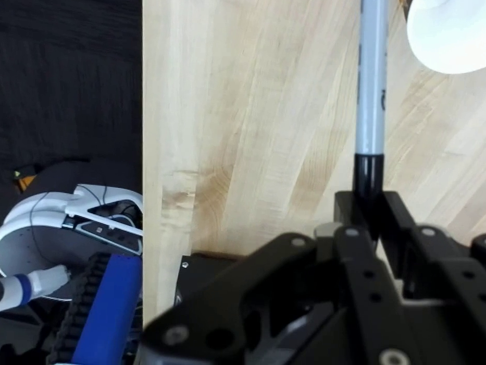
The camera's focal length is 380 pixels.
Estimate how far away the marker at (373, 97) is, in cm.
16.3
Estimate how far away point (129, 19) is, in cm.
123.0
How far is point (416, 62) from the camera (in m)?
0.403
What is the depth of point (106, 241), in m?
1.437
